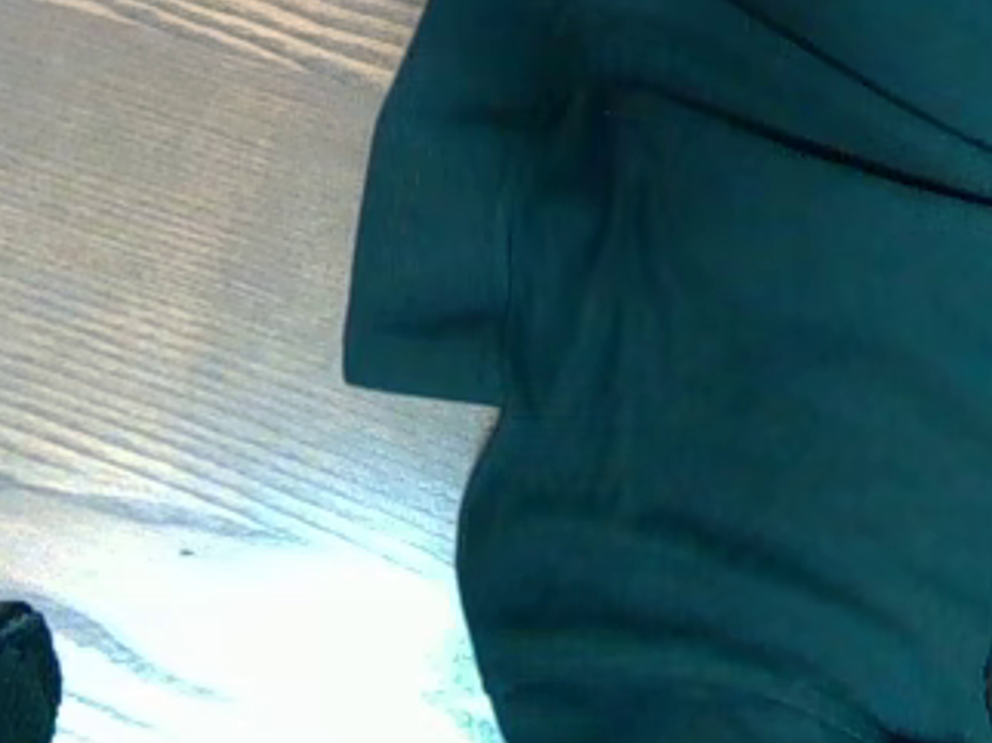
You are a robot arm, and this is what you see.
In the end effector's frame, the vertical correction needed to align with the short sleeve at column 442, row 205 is 2.9 inches down.
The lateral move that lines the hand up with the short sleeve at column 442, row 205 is 1.3 inches left.
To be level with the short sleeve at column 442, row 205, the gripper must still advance 12.2 inches.
